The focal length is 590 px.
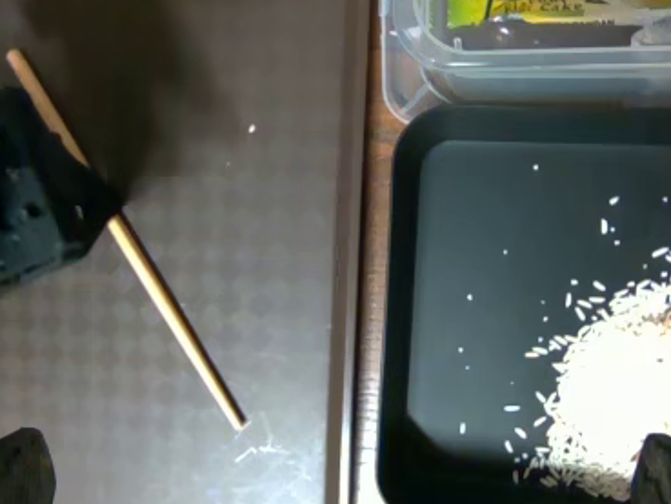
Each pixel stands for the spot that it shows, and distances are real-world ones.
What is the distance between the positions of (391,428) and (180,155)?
0.584ft

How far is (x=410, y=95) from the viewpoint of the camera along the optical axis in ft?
0.935

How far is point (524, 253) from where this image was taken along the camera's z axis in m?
0.280

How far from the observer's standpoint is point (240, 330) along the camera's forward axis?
310mm

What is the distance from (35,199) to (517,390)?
22.6 cm

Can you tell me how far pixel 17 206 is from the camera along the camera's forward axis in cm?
21.5

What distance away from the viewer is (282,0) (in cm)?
29.8

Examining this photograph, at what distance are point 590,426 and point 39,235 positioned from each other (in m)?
0.253

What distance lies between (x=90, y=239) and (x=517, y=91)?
7.67 inches

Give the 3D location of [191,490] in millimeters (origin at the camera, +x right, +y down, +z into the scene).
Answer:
(-79, 131, 319)

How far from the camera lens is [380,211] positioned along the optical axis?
29.4cm

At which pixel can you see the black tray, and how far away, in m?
[488, 488], 0.288 m

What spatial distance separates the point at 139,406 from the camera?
1.060 feet

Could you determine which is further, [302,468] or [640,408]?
[302,468]

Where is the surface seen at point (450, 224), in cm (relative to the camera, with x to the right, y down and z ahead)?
(5.6, -1.3, 28.7)

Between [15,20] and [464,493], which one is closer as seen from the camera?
[464,493]

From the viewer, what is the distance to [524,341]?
11.08 inches

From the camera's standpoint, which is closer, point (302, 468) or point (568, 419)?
point (568, 419)
